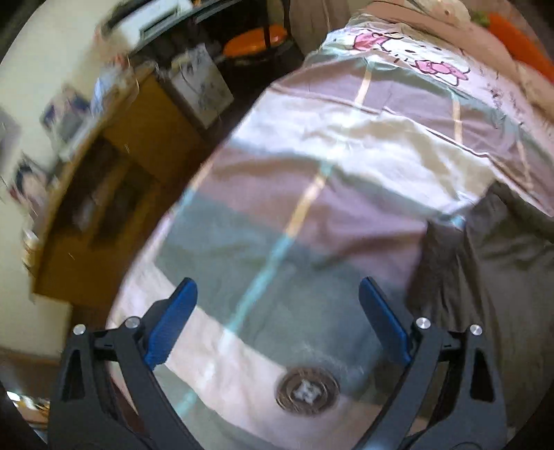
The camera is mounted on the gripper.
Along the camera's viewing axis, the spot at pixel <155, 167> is 95.4 centimeters out.
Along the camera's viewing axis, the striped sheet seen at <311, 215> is 29.1 centimeters out.
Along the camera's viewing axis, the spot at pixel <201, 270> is 31.3 centimeters out.
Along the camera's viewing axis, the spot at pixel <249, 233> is 31.3 centimeters out.
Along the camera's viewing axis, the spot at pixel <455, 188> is 22.9 centimeters out.
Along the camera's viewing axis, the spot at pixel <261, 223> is 31.2 centimeters out.
